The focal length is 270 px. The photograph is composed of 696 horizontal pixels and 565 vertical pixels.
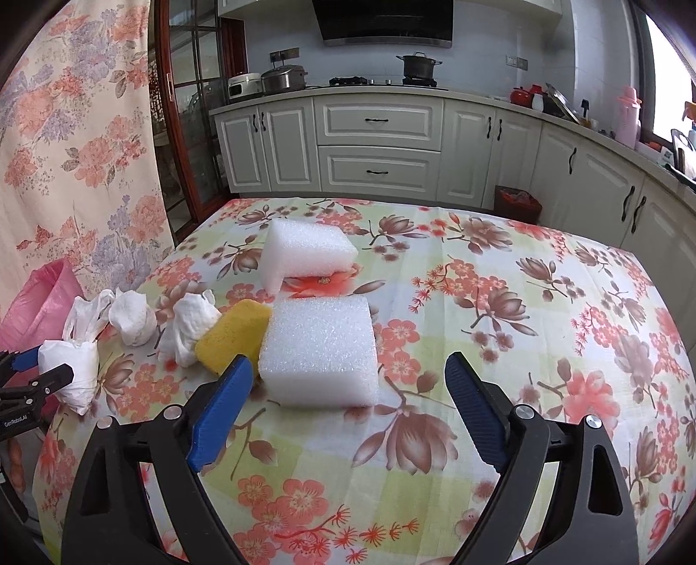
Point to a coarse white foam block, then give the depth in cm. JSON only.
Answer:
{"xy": [320, 350], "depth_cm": 15.0}

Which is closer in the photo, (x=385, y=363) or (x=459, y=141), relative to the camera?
(x=385, y=363)

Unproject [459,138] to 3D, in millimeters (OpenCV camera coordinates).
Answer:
(606, -822, 1229)

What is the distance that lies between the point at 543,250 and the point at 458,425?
0.28 m

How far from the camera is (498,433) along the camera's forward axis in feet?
0.20

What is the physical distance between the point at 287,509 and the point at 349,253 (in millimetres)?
228

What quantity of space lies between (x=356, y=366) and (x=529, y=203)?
1.47m

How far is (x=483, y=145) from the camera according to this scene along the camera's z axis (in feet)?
3.97

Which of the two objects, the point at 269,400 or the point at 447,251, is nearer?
the point at 269,400

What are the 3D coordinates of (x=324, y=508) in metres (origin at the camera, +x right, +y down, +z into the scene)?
(-0.015, 0.134, 0.121)

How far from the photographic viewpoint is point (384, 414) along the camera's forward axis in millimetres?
168

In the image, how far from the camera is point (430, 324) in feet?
0.73

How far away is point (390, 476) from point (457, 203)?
163.0cm

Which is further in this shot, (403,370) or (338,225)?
(338,225)

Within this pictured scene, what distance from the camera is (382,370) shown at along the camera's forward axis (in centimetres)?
19.3

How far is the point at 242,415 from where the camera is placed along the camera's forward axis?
169 millimetres

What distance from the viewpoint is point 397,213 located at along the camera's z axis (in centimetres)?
36.8

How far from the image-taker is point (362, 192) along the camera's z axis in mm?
1619
